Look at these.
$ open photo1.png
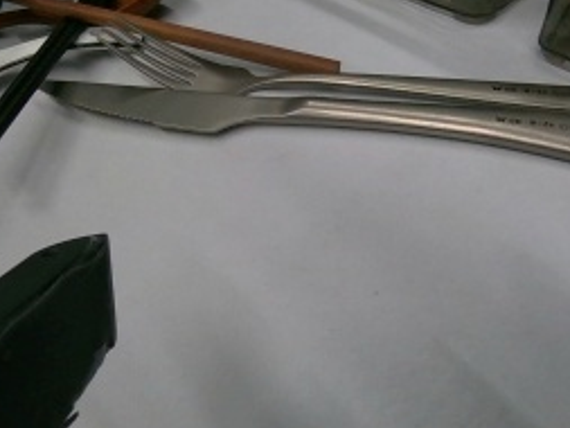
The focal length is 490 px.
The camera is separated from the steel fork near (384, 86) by 0.182 meters.
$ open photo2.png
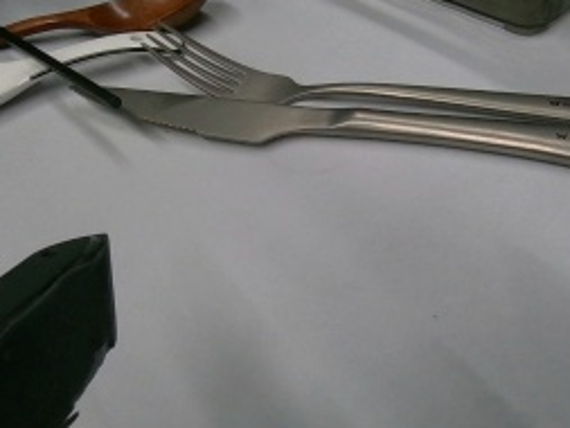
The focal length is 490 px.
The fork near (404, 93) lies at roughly 0.181 meters from the camera.
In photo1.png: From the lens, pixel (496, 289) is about 0.129 meters away.
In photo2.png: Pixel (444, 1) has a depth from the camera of 0.223 meters.
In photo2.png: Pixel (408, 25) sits 0.216 meters from the camera.
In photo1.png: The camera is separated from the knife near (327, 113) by 0.177 meters.
